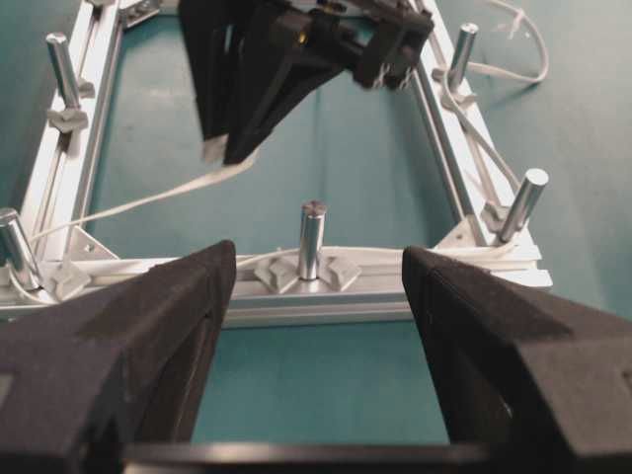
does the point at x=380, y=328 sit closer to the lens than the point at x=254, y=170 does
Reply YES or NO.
YES

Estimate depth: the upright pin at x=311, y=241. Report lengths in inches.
13.0 inches

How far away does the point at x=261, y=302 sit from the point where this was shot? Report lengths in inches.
13.8 inches

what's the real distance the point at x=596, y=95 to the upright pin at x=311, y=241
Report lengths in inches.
13.6 inches

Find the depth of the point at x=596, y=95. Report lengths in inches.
21.1 inches

